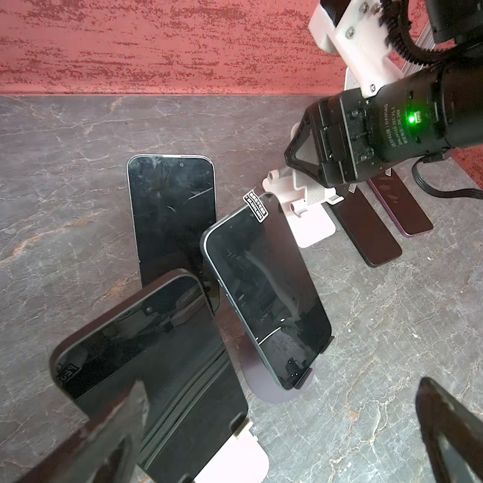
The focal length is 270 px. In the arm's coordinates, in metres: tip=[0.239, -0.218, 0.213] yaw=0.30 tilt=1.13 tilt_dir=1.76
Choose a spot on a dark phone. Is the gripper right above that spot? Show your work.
Dark phone: at (149, 367)
Spot straight below the gripper: (232, 432)
Gap right in the picture ≈ -0.056 m
Gap up in the picture ≈ 0.021 m
Picture right, in the arm's axes = (cos(yaw), sin(yaw)) = (cos(0.30), sin(0.30)) = (0.955, 0.296)
Picture up, in the arm's axes = (-sin(yaw), cos(yaw)) = (-0.296, 0.955)
Move = gap right × picture right + gap up × picture up = -0.056 × (0.955, 0.296) + 0.021 × (-0.296, 0.955) = (-0.060, 0.003) m
Goal = tip + move = (0.239, -0.218) + (-0.060, 0.003) = (0.179, -0.215) m
Distance to move = √((-0.060)² + 0.003²) = 0.060 m
Lined up (within 0.02 m)? 0.060 ≥ 0.02, so no
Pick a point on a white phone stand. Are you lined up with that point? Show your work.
White phone stand: at (232, 462)
Spot straight below the gripper: (232, 432)
Gap right in the picture ≈ 0.007 m
Gap up in the picture ≈ -0.018 m
Picture right, in the arm's axes = (cos(yaw), sin(yaw)) = (cos(0.30), sin(0.30)) = (0.955, 0.296)
Picture up, in the arm's axes = (-sin(yaw), cos(yaw)) = (-0.296, 0.955)
Move = gap right × picture right + gap up × picture up = 0.007 × (0.955, 0.296) + (-0.018) × (-0.296, 0.955) = (0.012, -0.015) m
Goal = tip + move = (0.239, -0.218) + (0.012, -0.015) = (0.251, -0.233) m
Distance to move = √(0.012² + (-0.015)²) = 0.019 m
Lined up (within 0.02 m)? 0.019 < 0.02, so yes
